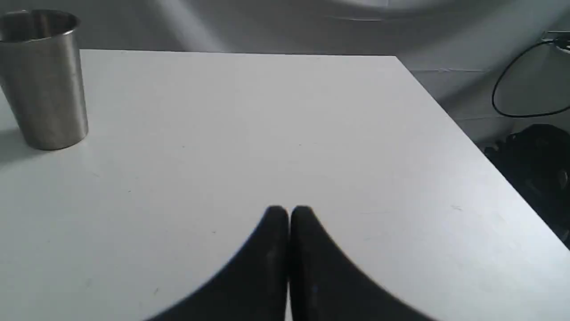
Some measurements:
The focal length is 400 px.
Q: Which is closest to the camera between the spot at x=457, y=277 and the spot at x=353, y=74?
A: The spot at x=457, y=277
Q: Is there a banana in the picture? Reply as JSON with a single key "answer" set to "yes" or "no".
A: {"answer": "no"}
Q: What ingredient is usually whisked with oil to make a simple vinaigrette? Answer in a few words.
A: vinegar
Q: Between the spot at x=277, y=77 and the cup at x=45, y=89, which is nearer the lens?
A: The cup at x=45, y=89
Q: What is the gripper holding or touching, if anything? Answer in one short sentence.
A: The gripper isn't holding or touching anything.
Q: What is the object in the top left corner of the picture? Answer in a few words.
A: a silver metal cup
Q: Give an estimate of the distance between the cup at x=45, y=89 and the spot at x=277, y=77.
A: About 13.0 inches
